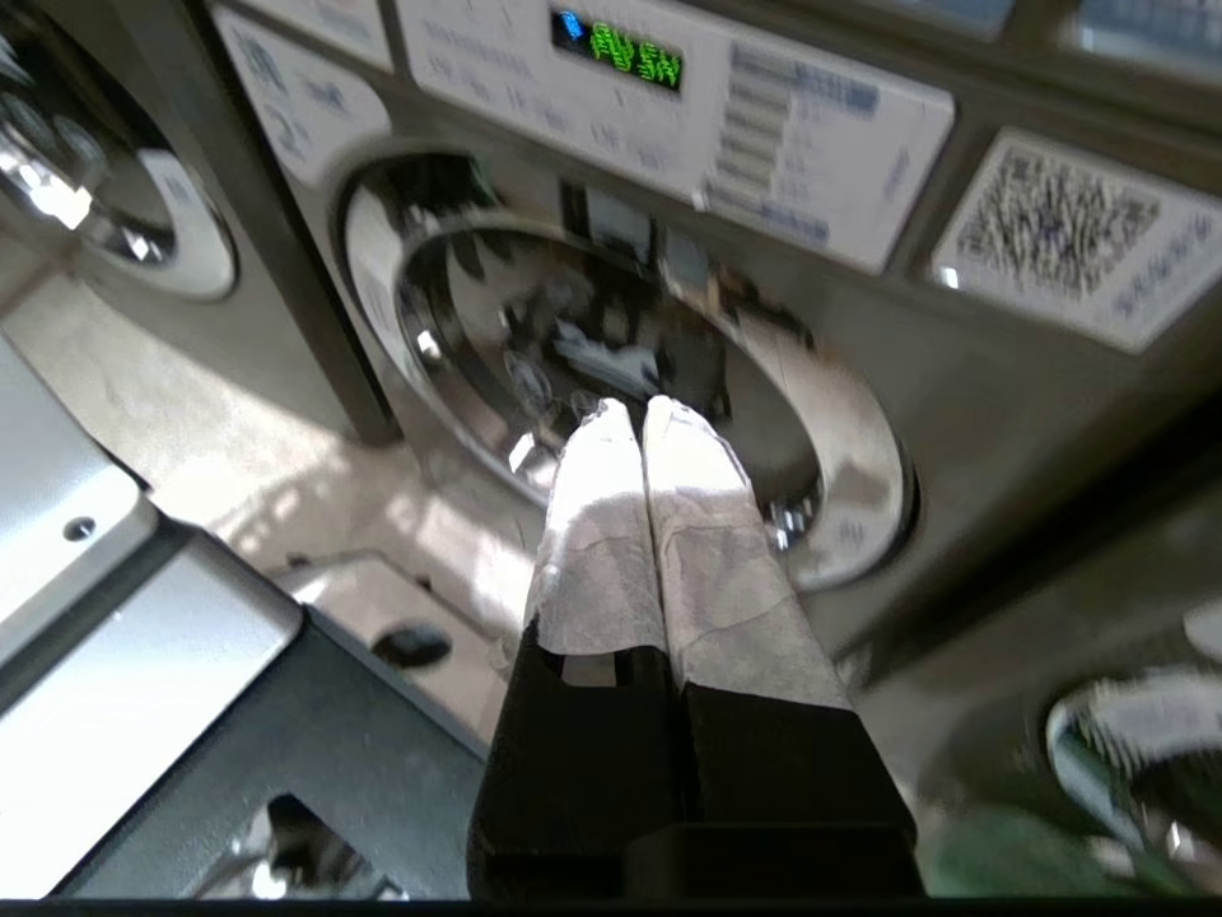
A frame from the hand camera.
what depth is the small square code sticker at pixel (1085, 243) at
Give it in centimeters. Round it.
34cm
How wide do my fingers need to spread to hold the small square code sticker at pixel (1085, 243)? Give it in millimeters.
102mm
